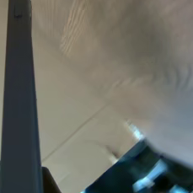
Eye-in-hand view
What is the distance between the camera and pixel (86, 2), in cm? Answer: approx. 39.8 cm
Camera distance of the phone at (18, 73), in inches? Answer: approx. 3.4 in
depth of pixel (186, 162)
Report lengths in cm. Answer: approx. 71.4 cm
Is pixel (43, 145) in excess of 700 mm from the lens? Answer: yes
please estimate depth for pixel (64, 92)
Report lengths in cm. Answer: approx. 89.2 cm
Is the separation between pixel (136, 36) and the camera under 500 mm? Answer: yes
